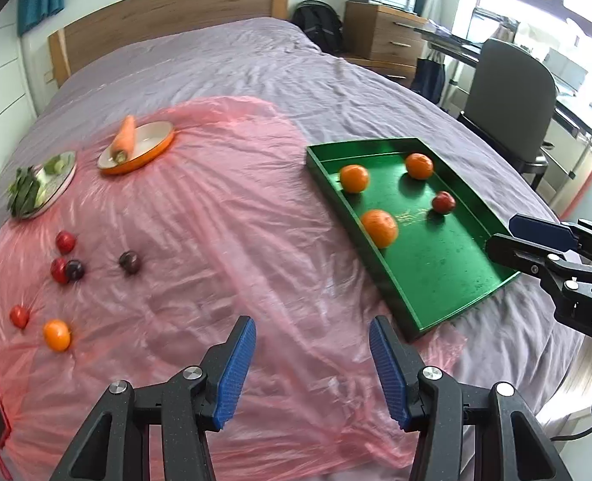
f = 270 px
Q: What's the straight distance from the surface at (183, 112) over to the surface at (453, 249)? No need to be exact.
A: The distance is about 55 cm.
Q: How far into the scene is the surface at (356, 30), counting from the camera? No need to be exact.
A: I'd estimate 135 cm.
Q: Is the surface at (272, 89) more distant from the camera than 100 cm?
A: No
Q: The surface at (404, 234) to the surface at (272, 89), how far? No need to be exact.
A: Estimated: 54 cm.
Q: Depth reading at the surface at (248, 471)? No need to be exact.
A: It's about 15 cm away.
